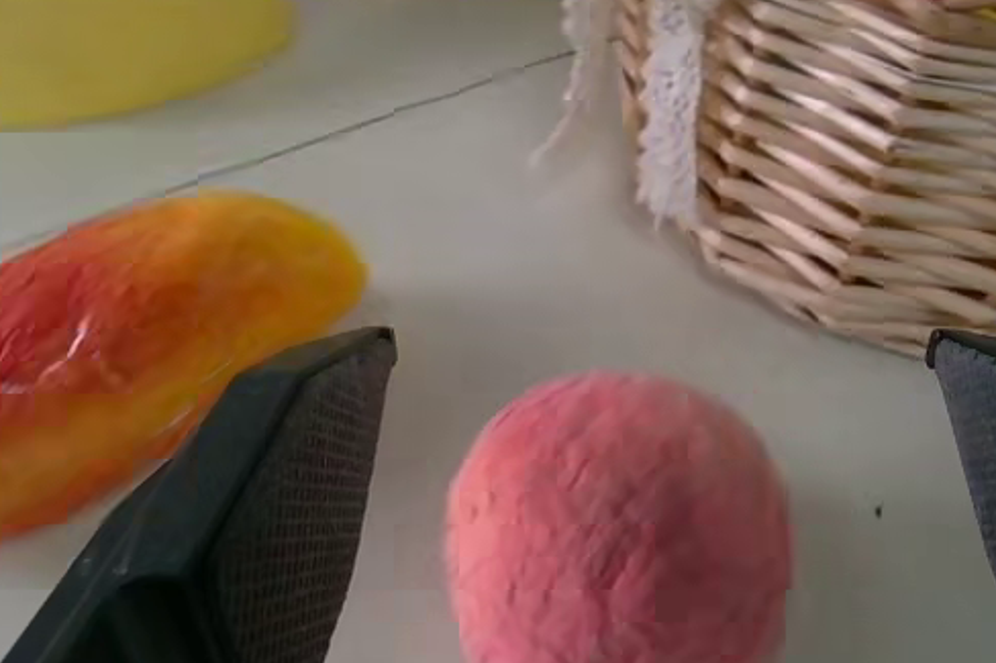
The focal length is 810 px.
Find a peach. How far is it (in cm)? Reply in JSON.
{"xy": [619, 572], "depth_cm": 10.9}
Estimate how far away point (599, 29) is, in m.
0.217
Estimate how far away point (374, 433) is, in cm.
9.7
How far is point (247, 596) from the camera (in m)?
0.063
